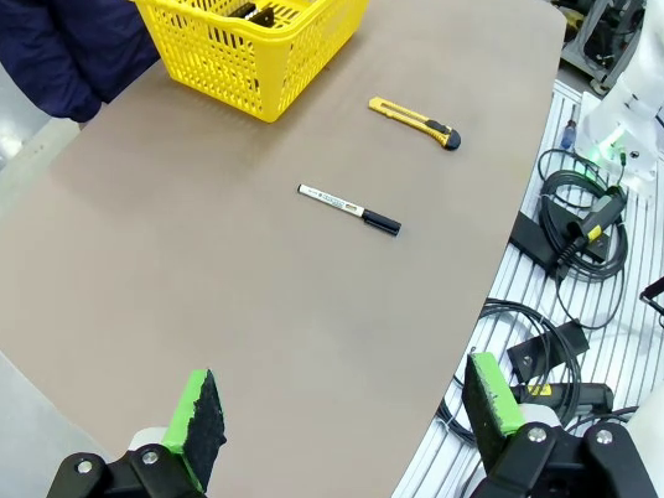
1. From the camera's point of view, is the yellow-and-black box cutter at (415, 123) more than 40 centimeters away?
Yes
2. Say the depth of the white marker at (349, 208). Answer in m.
~0.55 meters
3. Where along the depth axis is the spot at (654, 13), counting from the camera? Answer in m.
~0.59 meters
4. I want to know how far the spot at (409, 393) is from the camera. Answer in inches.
~19 inches
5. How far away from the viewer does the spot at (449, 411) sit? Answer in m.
~0.59 meters
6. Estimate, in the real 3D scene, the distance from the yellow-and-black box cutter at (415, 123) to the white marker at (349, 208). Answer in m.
~0.18 meters
